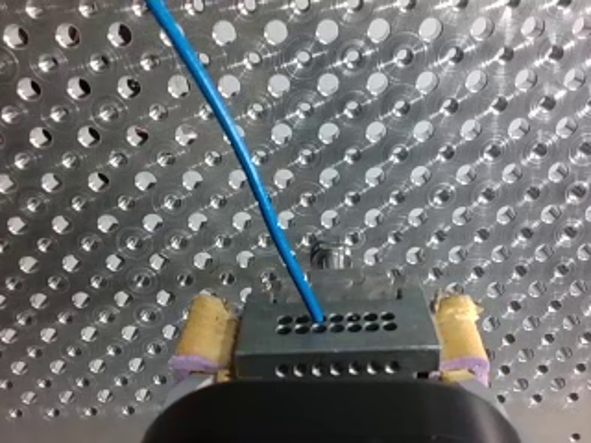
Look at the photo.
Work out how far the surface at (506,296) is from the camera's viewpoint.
Looking through the camera, the surface at (506,296) is about 25.5 centimetres away.
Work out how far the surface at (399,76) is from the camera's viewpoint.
Looking through the camera, the surface at (399,76) is about 21.4 centimetres away.
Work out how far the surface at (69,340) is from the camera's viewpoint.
Looking through the camera, the surface at (69,340) is about 27.0 centimetres away.
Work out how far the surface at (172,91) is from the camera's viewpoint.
Looking through the camera, the surface at (172,91) is about 21.9 centimetres away.
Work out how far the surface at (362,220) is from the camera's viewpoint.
Looking through the camera, the surface at (362,220) is about 24.0 centimetres away.
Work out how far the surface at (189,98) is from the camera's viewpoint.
Looking through the camera, the surface at (189,98) is about 22.0 centimetres away.
